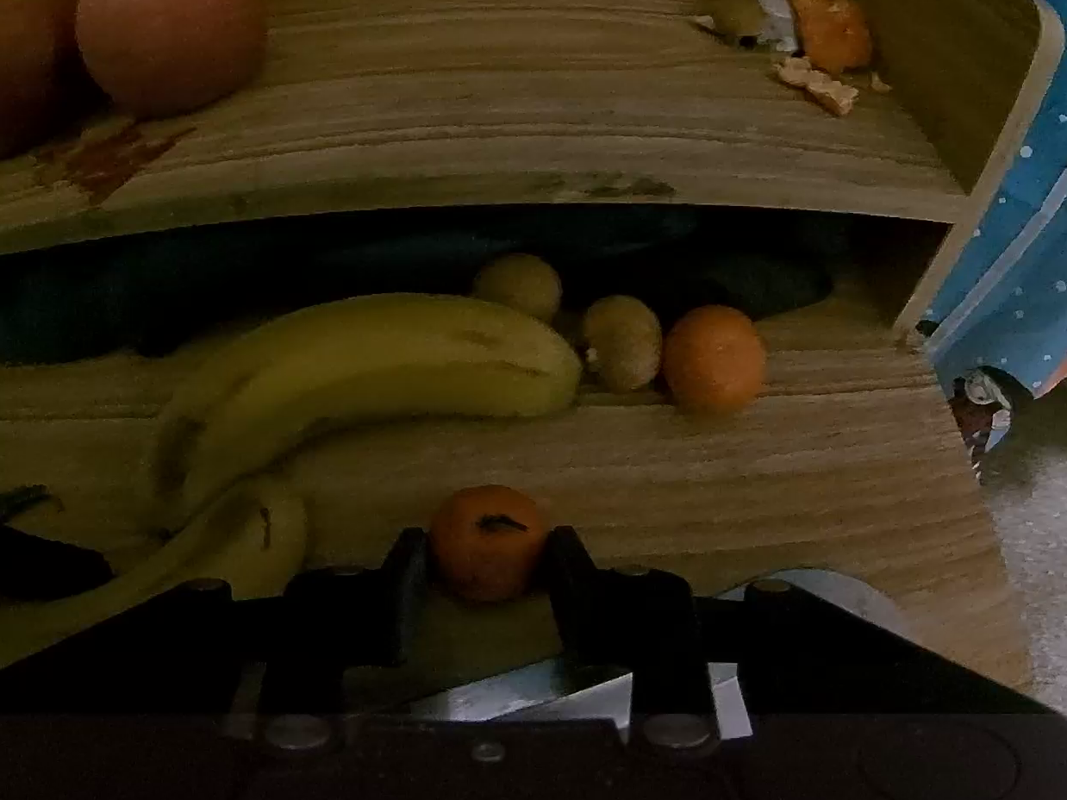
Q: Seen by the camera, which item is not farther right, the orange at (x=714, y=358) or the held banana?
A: the held banana
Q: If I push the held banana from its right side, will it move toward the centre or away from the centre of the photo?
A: away from the centre
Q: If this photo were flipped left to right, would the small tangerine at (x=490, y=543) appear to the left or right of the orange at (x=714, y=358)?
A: right
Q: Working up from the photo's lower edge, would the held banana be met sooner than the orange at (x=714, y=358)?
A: yes
